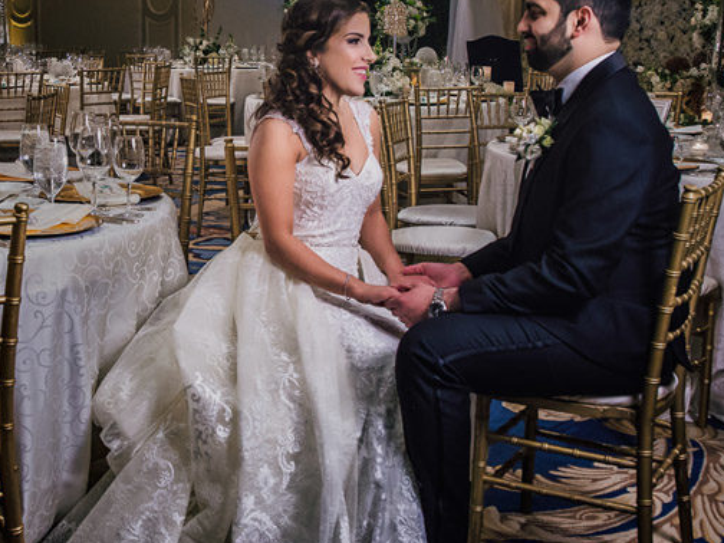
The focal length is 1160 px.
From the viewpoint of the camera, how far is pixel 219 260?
10.2 feet

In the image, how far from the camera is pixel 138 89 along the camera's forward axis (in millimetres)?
11514

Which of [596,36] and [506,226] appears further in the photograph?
[506,226]

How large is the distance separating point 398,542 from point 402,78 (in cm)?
536

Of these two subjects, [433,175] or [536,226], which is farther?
[433,175]

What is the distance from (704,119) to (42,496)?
361 centimetres

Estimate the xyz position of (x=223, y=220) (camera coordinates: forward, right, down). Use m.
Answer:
(7.66, -0.92, -0.34)

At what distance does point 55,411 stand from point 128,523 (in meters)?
0.34

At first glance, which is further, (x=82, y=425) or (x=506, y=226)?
(x=506, y=226)

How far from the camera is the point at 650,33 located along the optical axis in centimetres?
1203

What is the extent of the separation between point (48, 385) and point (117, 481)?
11.3 inches

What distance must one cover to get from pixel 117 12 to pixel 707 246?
1281 centimetres

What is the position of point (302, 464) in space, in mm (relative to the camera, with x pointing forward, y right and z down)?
(2698, -140, 449)

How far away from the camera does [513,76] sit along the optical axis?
10861mm

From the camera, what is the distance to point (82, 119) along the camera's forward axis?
3368mm

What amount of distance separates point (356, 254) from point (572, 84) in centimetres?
69

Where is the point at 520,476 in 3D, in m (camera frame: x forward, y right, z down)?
(3.67, 0.48, 0.63)

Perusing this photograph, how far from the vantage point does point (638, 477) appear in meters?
2.80

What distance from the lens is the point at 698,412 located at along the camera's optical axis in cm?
422

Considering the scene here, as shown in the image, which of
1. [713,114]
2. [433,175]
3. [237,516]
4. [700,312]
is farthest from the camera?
[433,175]

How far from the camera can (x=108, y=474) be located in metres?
2.94

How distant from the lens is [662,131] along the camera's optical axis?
2781mm

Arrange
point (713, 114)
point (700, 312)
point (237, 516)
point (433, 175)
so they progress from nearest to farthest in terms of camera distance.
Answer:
point (237, 516) < point (700, 312) < point (713, 114) < point (433, 175)
